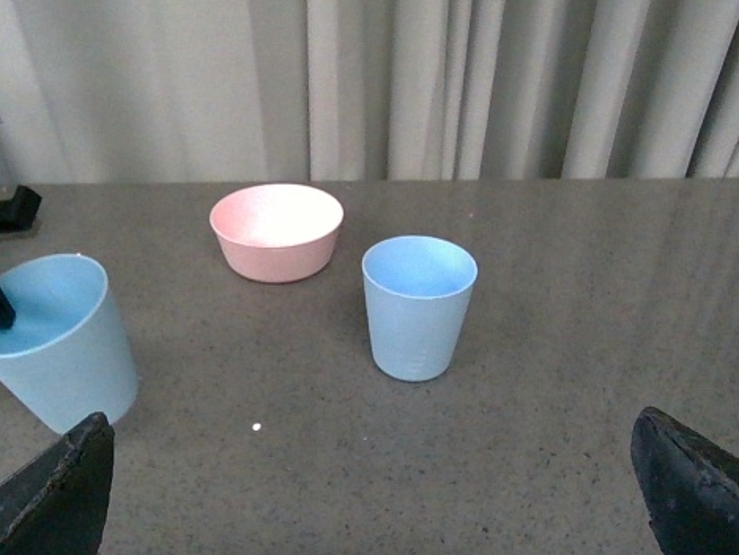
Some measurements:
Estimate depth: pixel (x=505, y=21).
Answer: approx. 66.3 centimeters
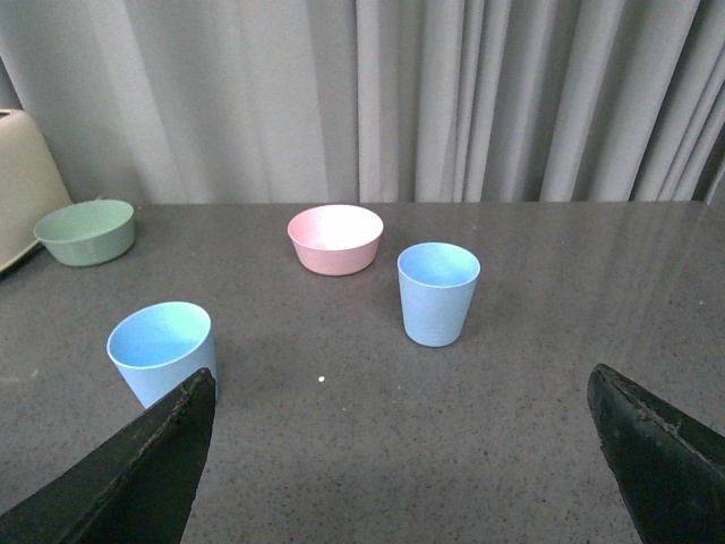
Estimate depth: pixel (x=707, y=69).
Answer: approx. 59.1 centimeters
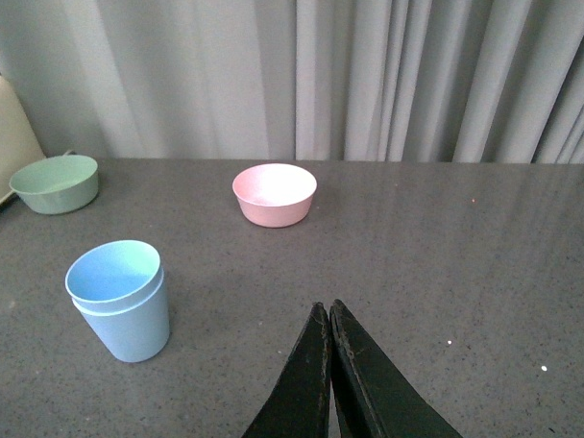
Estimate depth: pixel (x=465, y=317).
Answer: approx. 40.1 centimeters
